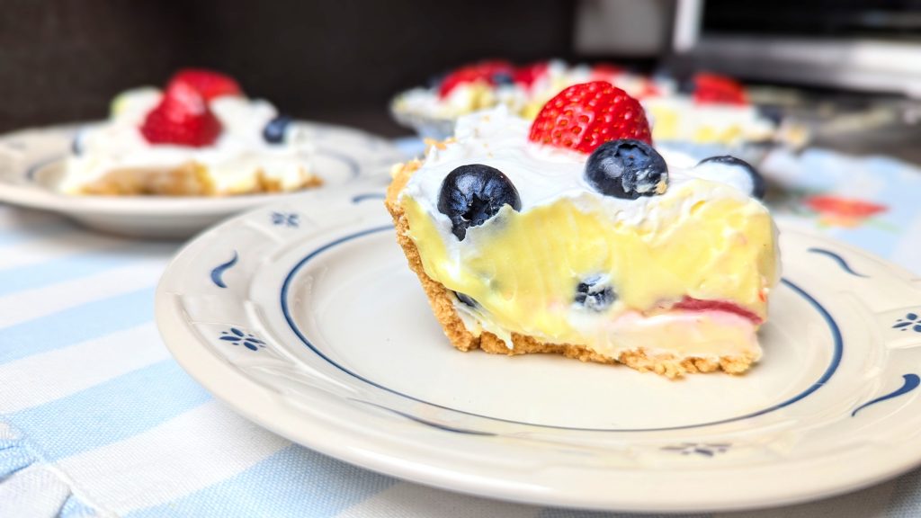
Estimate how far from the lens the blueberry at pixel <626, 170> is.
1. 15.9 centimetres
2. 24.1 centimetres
2. 24.1 centimetres
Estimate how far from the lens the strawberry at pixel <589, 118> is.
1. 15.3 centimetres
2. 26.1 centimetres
2. 26.1 centimetres
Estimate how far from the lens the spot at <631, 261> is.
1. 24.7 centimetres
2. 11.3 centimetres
1. 24.7 centimetres
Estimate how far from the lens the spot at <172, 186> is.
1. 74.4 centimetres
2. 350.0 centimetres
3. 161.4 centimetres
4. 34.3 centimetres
4. 34.3 centimetres
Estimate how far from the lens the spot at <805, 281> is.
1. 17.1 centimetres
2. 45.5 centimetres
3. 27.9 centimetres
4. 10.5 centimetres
3. 27.9 centimetres
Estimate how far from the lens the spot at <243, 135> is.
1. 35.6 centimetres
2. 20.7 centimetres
1. 35.6 centimetres
